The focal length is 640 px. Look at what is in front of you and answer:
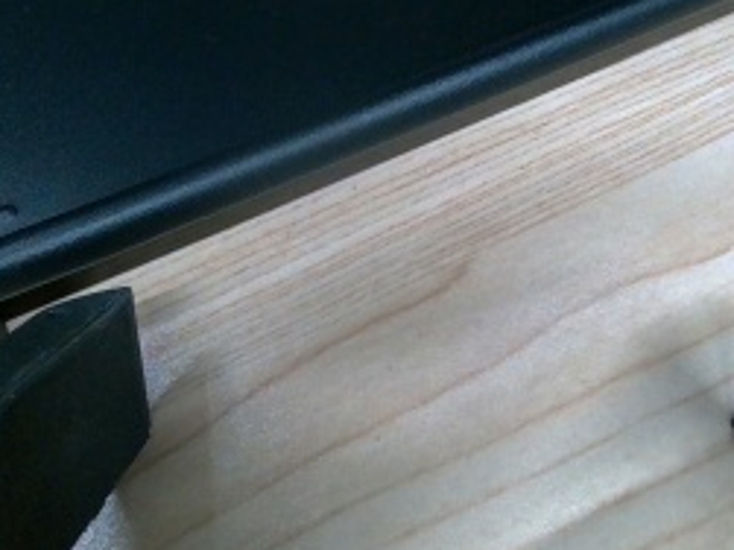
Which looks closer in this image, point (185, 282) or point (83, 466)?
point (83, 466)

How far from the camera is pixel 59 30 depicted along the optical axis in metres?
0.14

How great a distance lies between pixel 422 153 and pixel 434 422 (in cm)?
5.9

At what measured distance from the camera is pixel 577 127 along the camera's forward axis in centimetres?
14.1

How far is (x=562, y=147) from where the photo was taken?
139mm

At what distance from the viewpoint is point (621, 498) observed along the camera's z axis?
0.363ft

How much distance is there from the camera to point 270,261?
5.11 inches

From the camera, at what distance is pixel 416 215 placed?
133 millimetres

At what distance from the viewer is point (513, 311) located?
12.4 cm

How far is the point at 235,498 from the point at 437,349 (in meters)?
0.05

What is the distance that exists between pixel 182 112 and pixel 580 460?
10.2cm

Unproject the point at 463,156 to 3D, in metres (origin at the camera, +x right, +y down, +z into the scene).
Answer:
(0.021, -0.026, 0.138)

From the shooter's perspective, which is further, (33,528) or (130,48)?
(130,48)

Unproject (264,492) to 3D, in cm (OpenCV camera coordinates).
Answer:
(-1.8, 3.9, 11.4)

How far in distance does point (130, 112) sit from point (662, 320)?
11.4 centimetres

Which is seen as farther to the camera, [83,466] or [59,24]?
[59,24]

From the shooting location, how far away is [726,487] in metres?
0.11

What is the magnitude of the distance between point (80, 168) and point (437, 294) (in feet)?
0.24

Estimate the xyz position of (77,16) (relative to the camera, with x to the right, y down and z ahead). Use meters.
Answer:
(-0.065, -0.058, 0.143)

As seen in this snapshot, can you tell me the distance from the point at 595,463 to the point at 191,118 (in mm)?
101

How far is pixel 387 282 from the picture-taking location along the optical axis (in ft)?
0.41
